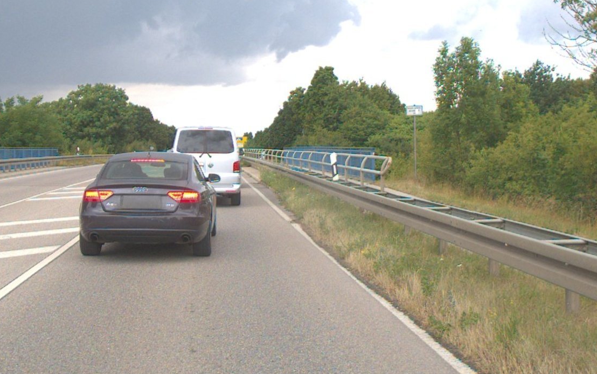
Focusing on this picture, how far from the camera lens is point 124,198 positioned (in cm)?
1116

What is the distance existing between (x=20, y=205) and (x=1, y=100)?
44.0 meters

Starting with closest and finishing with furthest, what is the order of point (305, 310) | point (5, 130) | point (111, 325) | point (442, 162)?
point (111, 325), point (305, 310), point (442, 162), point (5, 130)

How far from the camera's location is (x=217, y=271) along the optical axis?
1048 centimetres

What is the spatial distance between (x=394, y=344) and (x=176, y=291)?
9.81 ft

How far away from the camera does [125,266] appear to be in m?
10.8

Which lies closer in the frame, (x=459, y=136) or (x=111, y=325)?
(x=111, y=325)

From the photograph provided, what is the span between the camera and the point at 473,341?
661cm

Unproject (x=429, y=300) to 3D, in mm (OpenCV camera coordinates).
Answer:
(1177, 970, 8045)

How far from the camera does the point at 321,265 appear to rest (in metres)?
11.1

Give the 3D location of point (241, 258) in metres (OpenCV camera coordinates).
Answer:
(-0.77, 0.92, 11.75)

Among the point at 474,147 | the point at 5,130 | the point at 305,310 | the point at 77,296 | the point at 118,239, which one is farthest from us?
the point at 5,130

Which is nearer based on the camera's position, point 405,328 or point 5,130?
point 405,328

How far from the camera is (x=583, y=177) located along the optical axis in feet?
64.8

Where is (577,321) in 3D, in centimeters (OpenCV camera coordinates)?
(210, 96, 684)

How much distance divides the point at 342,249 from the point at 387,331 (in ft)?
16.3

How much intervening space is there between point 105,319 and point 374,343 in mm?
2420

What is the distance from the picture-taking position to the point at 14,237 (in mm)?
14071

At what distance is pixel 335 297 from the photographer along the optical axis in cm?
883

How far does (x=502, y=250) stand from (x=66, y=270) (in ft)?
17.5

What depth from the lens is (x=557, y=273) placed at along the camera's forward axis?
6838mm

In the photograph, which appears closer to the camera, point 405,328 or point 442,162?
point 405,328

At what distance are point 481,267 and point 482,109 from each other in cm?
1967
